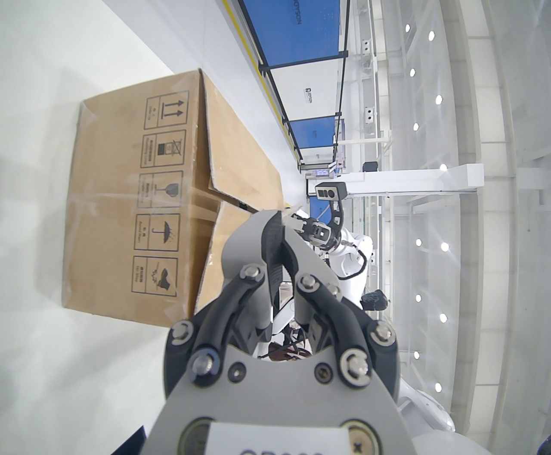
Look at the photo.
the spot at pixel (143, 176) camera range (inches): 7.4
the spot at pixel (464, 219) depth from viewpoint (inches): 172.6
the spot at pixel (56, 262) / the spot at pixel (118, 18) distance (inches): 12.9
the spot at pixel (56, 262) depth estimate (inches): 8.0
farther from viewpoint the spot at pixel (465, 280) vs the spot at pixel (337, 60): spot at pixel (465, 280)
